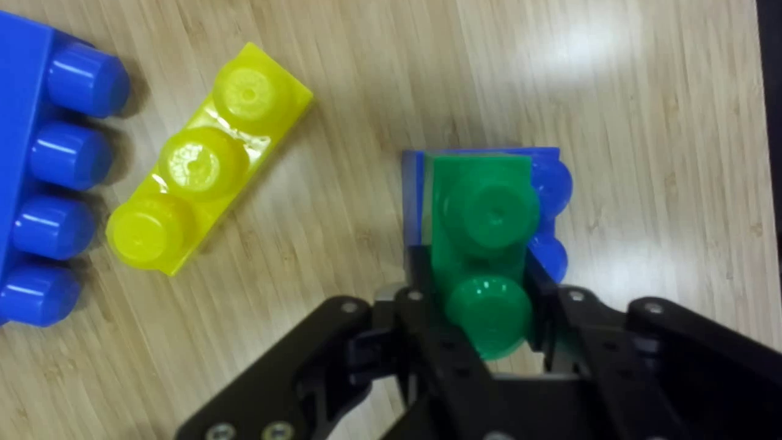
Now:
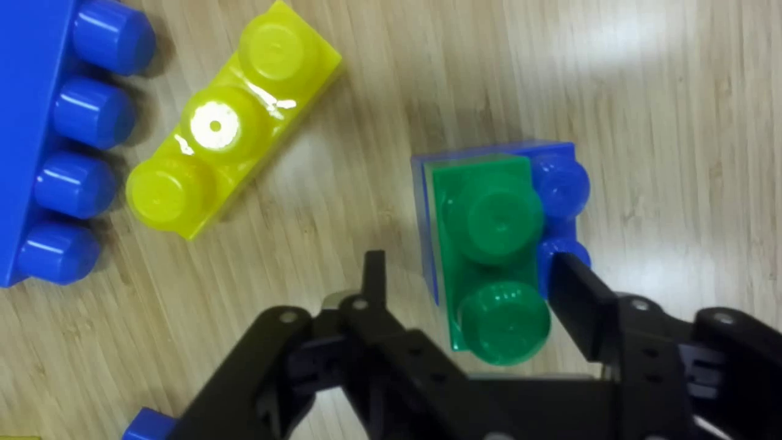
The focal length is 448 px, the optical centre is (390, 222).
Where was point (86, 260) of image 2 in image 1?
[67, 301]
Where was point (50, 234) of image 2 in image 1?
[29, 277]
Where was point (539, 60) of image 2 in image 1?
[500, 85]
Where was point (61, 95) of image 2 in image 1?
[37, 141]
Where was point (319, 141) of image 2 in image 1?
[294, 169]
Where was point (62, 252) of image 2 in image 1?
[42, 294]
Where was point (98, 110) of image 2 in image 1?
[74, 153]
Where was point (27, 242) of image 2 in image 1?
[6, 286]
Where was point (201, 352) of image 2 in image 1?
[187, 383]
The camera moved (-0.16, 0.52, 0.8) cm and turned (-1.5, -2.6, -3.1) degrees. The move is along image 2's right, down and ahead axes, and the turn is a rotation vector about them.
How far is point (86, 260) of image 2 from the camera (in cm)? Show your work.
Same point in image 1: (67, 301)
Lens distortion: small
Without the rotation = (67, 301) rotated by (1.5, 2.6, 3.1) degrees = (95, 270)
Parallax in y = 270 − 260 = 10 px
Pixels from centre = 270 − 222 = 48 px
Depth = (focal length × move down − pixels from centre × move ahead) / parallax = (448 × 0.52 − 48 × 0.8) / 10 = (232.96 − 38.4) / 10 = 194.56 / 10 = 19.5 cm
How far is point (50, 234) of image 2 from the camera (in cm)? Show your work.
Same point in image 1: (29, 277)
Lens distortion: small
Without the rotation = (29, 277) rotated by (1.5, 2.6, 3.1) degrees = (60, 245)
Parallax in y = 245 − 234 = 11 px
Pixels from centre = 245 − 222 = 23 px
Depth = (focal length × move down − pixels from centre × move ahead) / parallax = (448 × 0.52 − 23 × 0.8) / 11 = (232.96 − 18.4) / 11 = 214.56 / 11 = 19.5 cm
